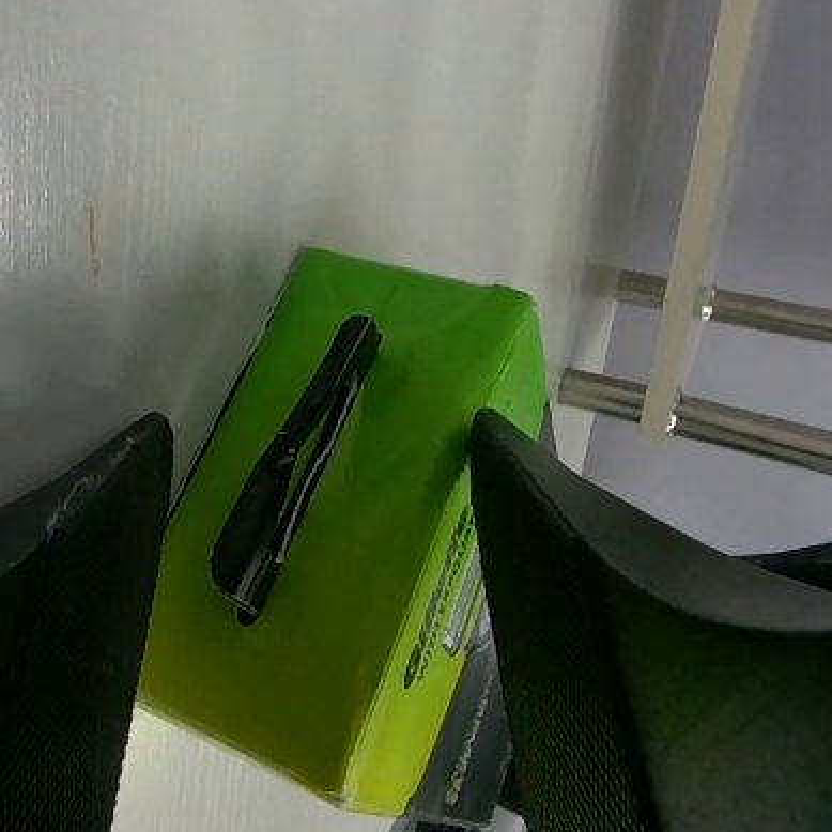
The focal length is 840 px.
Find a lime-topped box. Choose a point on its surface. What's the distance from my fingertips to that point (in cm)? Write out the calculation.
Where the fingertips would meet: at (310, 429), depth ≈ 14.9 cm
Lime-topped box: at (319, 619), depth ≈ 14.1 cm
Ahead = object depth - fingertip depth = 14.1 - 14.9 = -0.8 cm
Right of the fingertips ≈ 0.2 cm
Down from the fingertips ≈ 3.1 cm
Straight-line distance = √(ahead² + right² + down²) = √((-0.8)² + 0.2² + 3.1²) = 3.2 cm
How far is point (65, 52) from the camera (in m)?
0.115
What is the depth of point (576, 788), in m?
0.085
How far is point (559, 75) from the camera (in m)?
0.350
